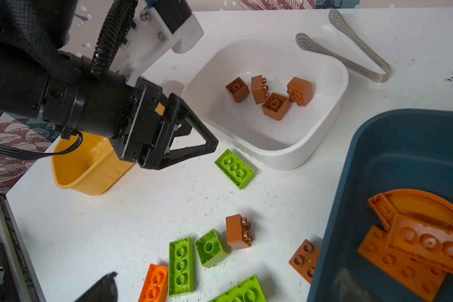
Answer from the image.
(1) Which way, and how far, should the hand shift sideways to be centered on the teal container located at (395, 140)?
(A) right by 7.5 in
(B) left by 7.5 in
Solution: A
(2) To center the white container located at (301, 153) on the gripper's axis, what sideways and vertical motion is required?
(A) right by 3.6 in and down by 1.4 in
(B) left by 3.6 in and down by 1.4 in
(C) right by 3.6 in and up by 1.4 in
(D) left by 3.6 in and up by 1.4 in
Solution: A
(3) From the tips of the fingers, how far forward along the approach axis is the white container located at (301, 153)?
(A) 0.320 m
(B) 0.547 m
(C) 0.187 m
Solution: C
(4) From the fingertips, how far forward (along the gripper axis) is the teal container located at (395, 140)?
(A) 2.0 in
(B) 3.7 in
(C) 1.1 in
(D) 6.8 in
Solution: D
